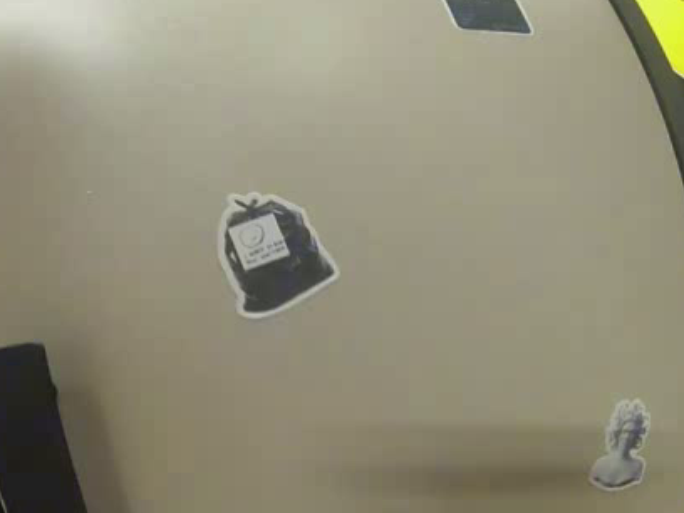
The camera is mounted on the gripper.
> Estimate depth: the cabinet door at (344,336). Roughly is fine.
approximately 24 centimetres
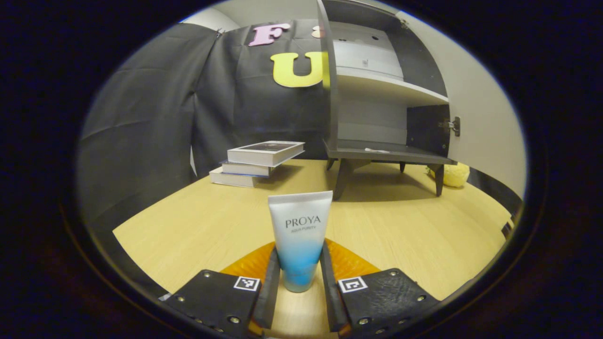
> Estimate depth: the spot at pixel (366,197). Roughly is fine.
approximately 38 centimetres
